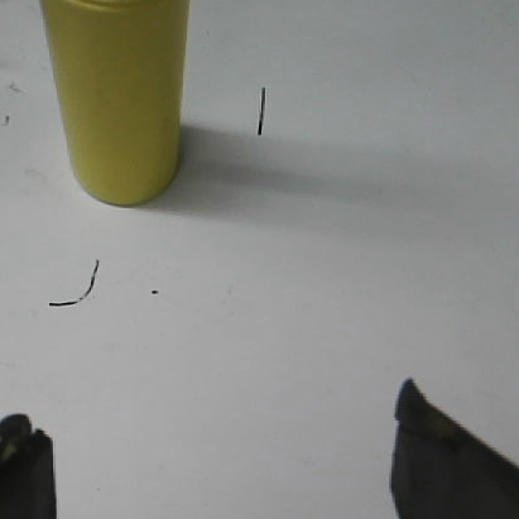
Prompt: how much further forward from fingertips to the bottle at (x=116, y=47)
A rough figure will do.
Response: Approx. 7 in.

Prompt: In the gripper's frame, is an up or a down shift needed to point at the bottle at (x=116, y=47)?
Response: It's up.

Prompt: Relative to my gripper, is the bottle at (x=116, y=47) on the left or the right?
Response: It's left for the bottle at (x=116, y=47).

